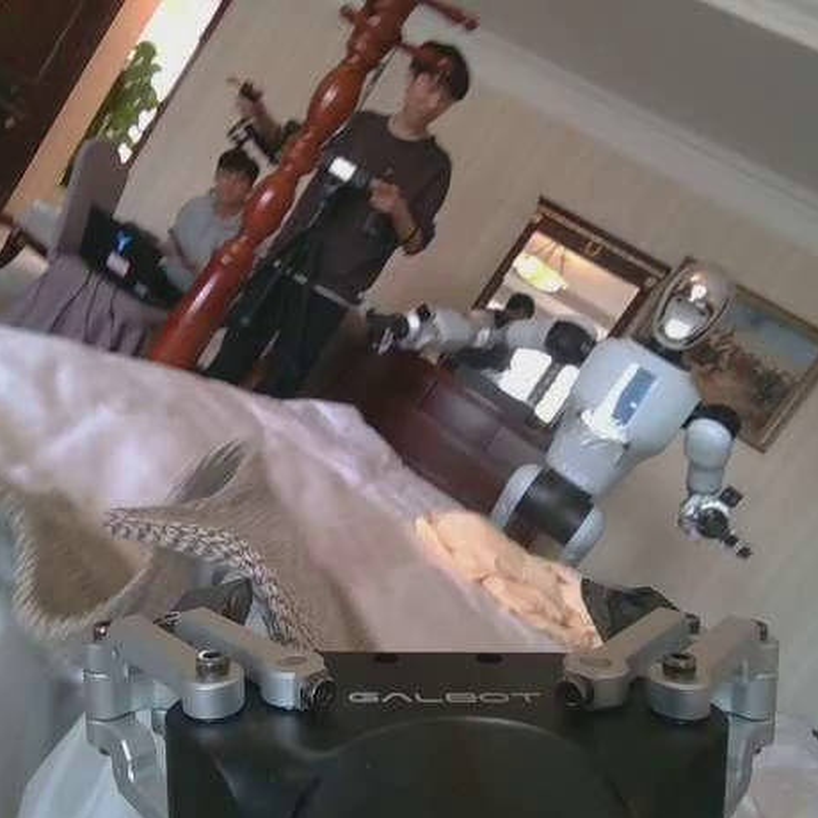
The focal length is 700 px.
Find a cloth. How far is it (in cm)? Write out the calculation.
Pixel: (539, 591)
Endpoints: (498, 598), (527, 551)
Apparent size = sqrt((527 - 498)^2 + (598 - 551)^2) = 55 px
Physical size ≈ 9.0 cm
Depth = focal length * physical size / apparent size = 700 * 9.0 / 55 = 114.5 cm
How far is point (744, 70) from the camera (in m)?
2.698
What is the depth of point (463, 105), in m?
3.770
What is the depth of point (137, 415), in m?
0.759
